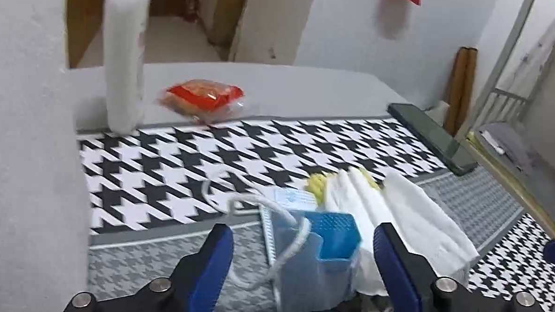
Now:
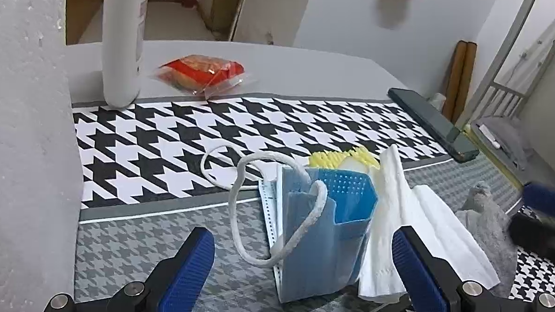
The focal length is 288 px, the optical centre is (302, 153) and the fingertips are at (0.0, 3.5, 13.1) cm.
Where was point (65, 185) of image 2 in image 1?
[74, 212]
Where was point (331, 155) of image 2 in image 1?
[329, 176]
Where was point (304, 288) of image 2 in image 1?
[301, 307]
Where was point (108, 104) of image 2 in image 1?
[112, 131]
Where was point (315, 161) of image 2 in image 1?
[313, 183]
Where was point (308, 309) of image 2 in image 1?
out of view
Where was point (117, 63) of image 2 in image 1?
[120, 92]
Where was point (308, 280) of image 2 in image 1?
[304, 300]
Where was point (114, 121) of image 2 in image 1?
[118, 147]
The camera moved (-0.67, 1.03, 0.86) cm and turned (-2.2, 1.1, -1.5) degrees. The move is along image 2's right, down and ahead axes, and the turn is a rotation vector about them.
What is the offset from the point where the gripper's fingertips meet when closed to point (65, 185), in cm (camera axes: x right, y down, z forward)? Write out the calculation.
Match in image 1: (74, 212)
Lens distortion: too large to triangulate
Depth by eye ≈ 11.1 cm
Right of the camera ≈ -12.3 cm
Down from the camera ≈ 1.7 cm
Offset = (right, down, depth) - fingertips = (-12.3, 1.7, 11.1) - (0.0, 3.5, 13.1) = (-12.3, -1.8, -2.0) cm
Is that point where the fingertips would close? no
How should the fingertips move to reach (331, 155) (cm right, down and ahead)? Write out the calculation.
Match in image 1: (329, 176)
Lens distortion: too large to triangulate
Depth by eye ≈ 23.8 cm
Right of the camera = (x - centre x) * depth / focal length = (331 - 302) * 23.8 / 288 = 2.4 cm
Down from the camera = (y - centre y) * depth / focal length = (155 - 153) * 23.8 / 288 = 0.2 cm
Offset = (right, down, depth) - fingertips = (2.4, 0.2, 23.8) - (0.0, 3.5, 13.1) = (2.4, -3.3, 10.7) cm
Is that point where the fingertips would close? no
